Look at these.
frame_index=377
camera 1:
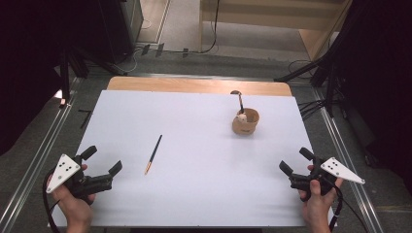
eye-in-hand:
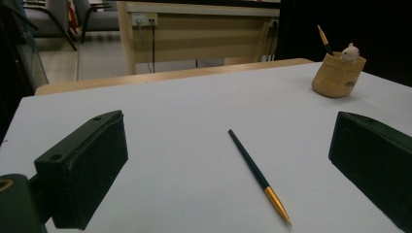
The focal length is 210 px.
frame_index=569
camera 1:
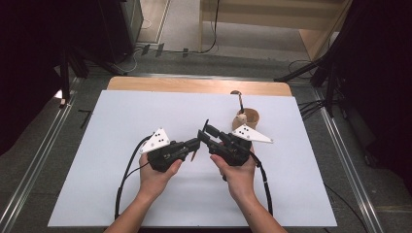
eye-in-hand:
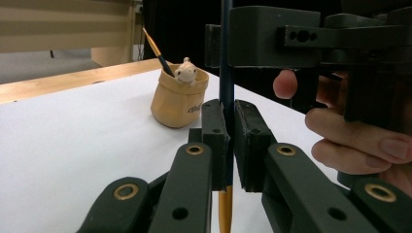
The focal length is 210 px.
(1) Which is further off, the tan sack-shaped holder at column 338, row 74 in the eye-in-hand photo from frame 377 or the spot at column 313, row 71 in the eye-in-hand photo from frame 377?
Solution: The spot at column 313, row 71 in the eye-in-hand photo from frame 377
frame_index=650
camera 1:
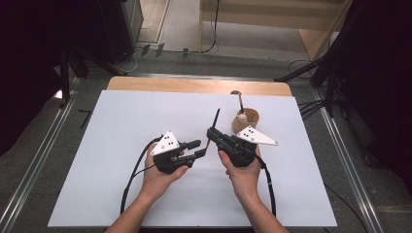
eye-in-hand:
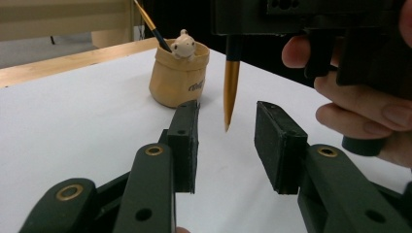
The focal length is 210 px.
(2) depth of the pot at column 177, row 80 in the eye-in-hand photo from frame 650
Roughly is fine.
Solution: 280 millimetres
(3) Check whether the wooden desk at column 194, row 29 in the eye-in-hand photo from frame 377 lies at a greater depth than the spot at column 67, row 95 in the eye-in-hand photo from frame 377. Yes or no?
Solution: Yes
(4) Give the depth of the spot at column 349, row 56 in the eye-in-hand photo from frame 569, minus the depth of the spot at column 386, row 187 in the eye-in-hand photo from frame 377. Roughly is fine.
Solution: 33 millimetres
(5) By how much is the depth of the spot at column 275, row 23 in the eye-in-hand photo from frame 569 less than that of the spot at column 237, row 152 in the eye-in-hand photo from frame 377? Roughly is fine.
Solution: 171 millimetres
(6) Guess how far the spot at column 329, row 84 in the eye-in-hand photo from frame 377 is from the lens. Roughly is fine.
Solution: 422 millimetres
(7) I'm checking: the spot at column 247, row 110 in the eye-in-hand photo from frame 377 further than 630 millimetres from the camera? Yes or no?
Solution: No
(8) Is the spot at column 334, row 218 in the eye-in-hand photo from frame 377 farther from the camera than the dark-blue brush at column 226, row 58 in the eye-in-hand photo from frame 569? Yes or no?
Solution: Yes
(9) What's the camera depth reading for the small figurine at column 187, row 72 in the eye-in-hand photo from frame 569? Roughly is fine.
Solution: 276 millimetres
